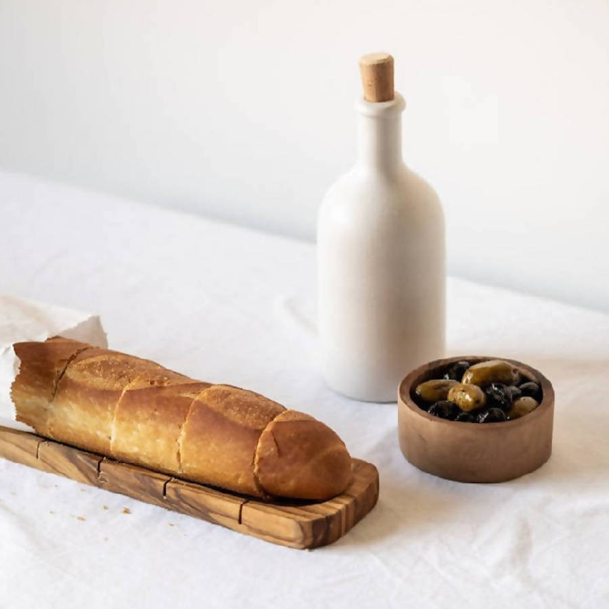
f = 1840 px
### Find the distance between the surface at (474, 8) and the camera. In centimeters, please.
about 136.6 cm

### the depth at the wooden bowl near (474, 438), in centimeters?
about 110.1 cm

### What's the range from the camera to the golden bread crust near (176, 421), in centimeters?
about 110.3 cm

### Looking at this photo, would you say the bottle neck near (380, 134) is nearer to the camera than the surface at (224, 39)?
yes

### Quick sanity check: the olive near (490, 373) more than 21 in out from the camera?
yes

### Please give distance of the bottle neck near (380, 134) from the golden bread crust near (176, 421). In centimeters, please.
about 23.1 cm

